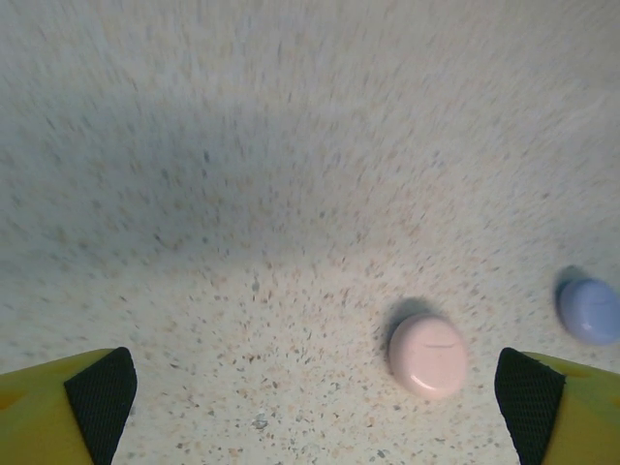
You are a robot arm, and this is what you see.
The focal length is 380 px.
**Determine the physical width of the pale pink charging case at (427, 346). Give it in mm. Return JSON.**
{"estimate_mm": 48}

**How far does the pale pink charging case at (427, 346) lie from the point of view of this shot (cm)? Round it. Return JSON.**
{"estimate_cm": 22}

